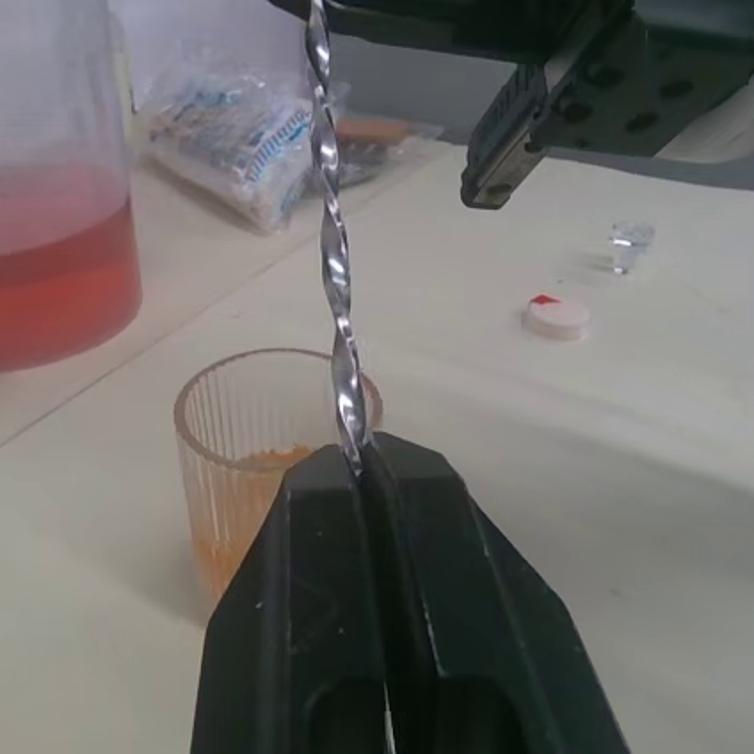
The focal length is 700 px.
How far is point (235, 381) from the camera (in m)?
0.254
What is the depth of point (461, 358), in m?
0.411
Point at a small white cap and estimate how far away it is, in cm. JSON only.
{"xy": [555, 317], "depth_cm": 42.6}
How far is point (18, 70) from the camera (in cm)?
33.8
